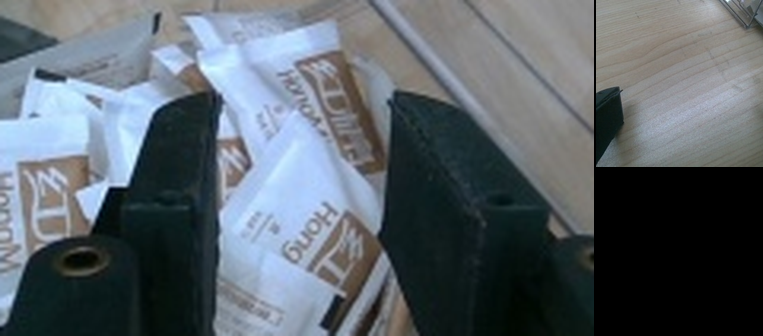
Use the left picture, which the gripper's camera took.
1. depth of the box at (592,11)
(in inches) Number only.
12.5
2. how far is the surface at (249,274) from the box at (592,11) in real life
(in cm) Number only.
22.3
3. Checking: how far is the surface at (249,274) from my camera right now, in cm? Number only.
18.1
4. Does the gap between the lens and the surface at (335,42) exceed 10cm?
yes
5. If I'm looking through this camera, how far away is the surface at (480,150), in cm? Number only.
8.9
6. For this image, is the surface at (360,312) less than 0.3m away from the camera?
yes
